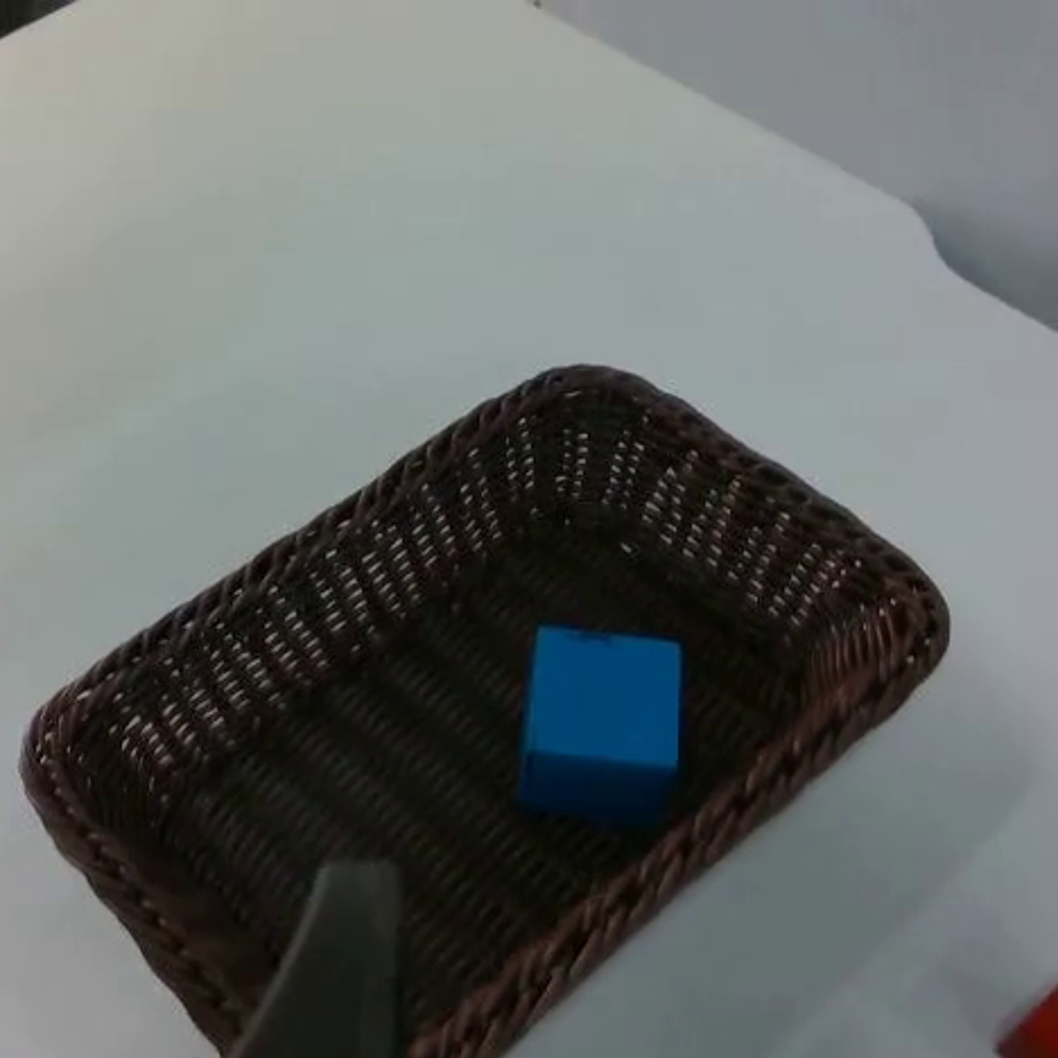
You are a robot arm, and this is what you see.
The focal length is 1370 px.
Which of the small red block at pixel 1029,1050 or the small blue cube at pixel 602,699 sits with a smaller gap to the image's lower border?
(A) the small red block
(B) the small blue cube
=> (A) the small red block
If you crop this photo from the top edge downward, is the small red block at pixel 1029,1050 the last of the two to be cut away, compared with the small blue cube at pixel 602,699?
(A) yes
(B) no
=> (A) yes
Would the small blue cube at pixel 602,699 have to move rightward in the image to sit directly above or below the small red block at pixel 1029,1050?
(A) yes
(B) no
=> (A) yes
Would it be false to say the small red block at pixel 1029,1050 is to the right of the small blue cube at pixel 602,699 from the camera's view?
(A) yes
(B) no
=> (B) no
